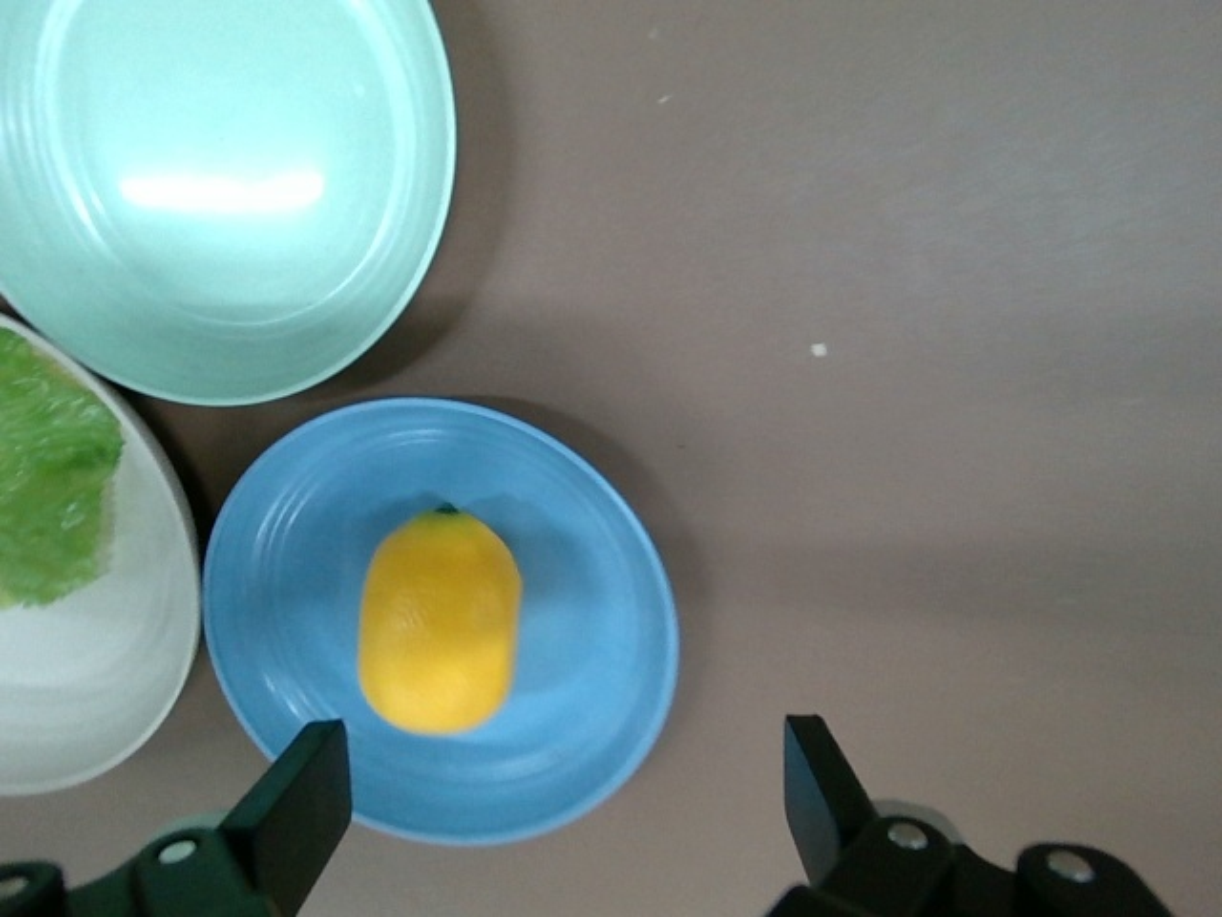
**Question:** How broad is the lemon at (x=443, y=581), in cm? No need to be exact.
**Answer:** approximately 6 cm

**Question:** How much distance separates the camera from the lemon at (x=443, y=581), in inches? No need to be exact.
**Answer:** approximately 10 in

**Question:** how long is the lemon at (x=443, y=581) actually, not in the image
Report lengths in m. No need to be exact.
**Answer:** approximately 0.08 m

